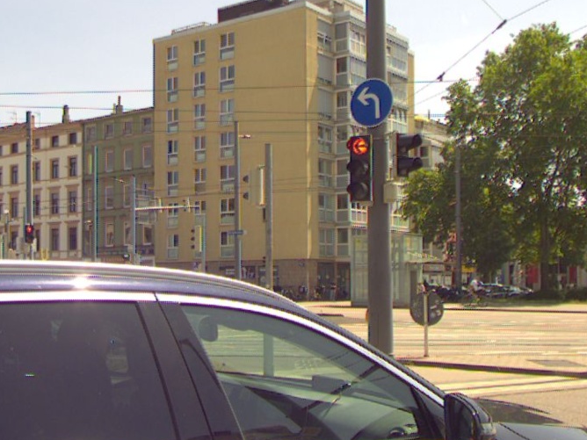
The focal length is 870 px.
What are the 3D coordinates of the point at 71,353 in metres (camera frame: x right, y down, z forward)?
(-0.79, 0.46, 2.99)

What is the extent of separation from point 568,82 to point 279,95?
20725 millimetres

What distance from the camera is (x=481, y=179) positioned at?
6827cm

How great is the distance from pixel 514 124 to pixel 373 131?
42.8 ft

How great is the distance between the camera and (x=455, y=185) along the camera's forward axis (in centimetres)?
7021

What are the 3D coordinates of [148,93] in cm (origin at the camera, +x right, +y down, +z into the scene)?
(-1316, -1104, 7839)

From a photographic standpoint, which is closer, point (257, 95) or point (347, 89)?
point (347, 89)

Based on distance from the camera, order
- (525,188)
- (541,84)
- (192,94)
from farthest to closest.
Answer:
(525,188)
(192,94)
(541,84)

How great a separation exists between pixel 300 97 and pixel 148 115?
15.7 m

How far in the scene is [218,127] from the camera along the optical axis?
246 ft

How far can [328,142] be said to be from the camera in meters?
74.3

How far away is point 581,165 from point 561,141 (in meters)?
4.26

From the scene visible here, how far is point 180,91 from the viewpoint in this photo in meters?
76.5

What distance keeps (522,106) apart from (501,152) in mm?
4166

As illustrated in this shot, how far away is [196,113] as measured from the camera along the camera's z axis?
3013 inches

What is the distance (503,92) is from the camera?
70196 millimetres

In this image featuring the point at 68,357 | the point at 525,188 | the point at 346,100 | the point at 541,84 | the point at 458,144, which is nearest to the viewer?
the point at 68,357

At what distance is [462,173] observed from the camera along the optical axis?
230 ft

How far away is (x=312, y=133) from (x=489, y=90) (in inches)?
524

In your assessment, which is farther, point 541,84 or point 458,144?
point 458,144

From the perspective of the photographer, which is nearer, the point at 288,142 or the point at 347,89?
the point at 347,89

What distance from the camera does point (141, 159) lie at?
259ft

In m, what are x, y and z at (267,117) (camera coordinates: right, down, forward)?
(-2.36, -8.00, 72.06)
